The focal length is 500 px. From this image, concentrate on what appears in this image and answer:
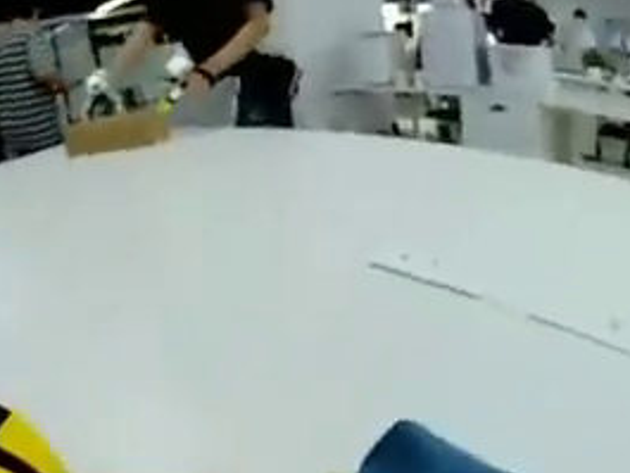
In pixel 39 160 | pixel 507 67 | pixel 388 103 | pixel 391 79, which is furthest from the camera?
pixel 388 103

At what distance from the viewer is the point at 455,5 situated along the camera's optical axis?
222.1cm

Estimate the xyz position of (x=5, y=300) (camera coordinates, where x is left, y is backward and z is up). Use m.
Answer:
(0.350, -0.494, -0.067)

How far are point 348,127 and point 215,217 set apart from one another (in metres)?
2.439

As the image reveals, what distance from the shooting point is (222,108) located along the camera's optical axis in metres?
1.553

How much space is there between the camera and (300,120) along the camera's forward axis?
9.062 feet

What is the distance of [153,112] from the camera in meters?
1.339

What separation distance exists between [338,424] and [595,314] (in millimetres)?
276

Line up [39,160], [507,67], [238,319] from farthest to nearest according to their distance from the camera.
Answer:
[507,67], [39,160], [238,319]

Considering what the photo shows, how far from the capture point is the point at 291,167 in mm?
958

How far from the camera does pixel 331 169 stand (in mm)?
926

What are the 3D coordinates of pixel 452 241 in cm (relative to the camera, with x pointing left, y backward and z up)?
(-16.3, -58.1, -0.2)

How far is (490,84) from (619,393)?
222.3 centimetres

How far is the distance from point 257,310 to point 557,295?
0.291 metres

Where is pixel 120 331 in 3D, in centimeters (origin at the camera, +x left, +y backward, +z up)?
(17.3, -42.1, -8.4)

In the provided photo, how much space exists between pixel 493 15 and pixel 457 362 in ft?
14.475

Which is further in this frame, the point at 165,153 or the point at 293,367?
the point at 165,153

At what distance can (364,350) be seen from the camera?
1.254 feet

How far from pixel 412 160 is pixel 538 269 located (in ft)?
1.636

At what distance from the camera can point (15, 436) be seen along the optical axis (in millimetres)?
155

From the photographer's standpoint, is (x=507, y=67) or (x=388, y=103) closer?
(x=507, y=67)

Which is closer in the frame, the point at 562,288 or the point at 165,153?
the point at 562,288

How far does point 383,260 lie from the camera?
536 millimetres
